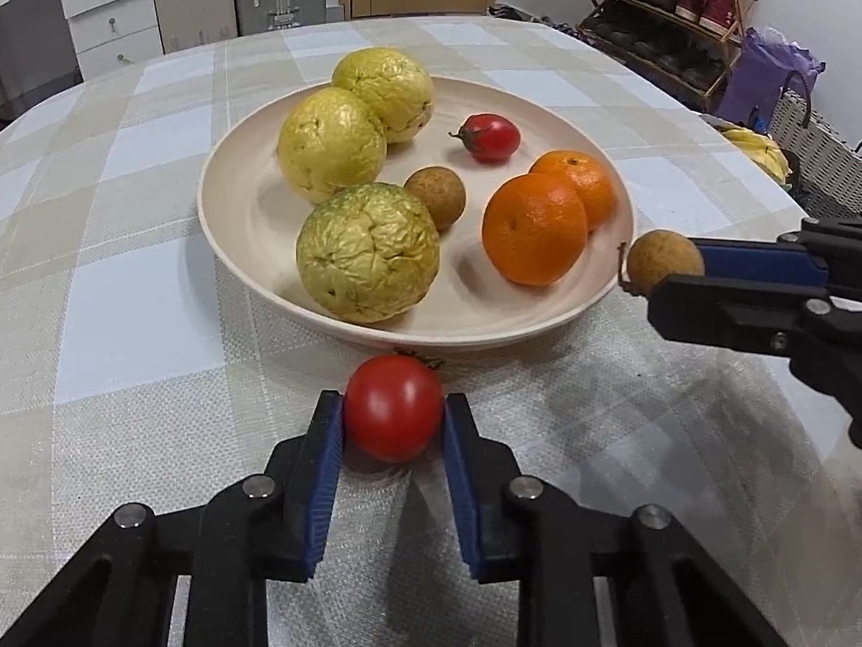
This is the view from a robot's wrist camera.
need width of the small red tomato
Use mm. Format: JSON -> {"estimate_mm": 37}
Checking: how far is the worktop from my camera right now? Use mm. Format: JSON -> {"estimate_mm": 194}
